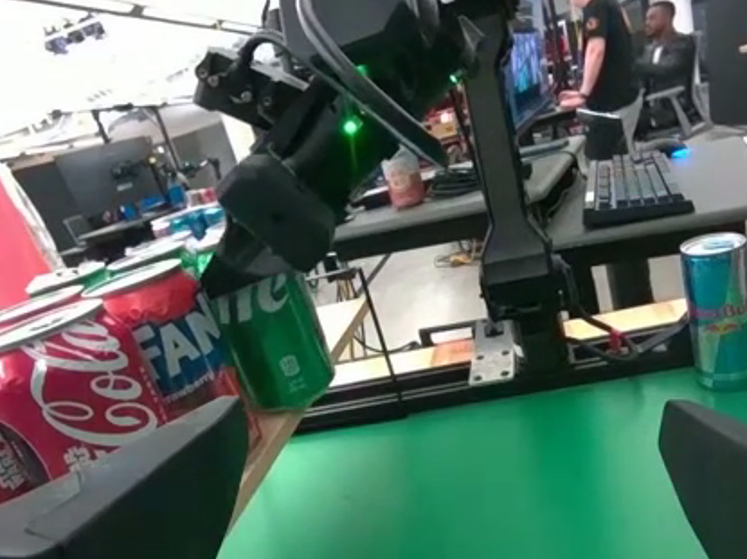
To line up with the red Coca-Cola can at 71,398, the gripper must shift left.
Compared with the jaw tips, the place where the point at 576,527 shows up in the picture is lower.
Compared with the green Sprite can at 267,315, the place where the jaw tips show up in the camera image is lower.
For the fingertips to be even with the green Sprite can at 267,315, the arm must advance 26 cm.
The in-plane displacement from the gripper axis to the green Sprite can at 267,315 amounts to 10 cm left and 7 cm down.
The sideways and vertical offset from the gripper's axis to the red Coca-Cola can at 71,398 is 15 cm left and 5 cm down.
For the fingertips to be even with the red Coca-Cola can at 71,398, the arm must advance 11 cm.
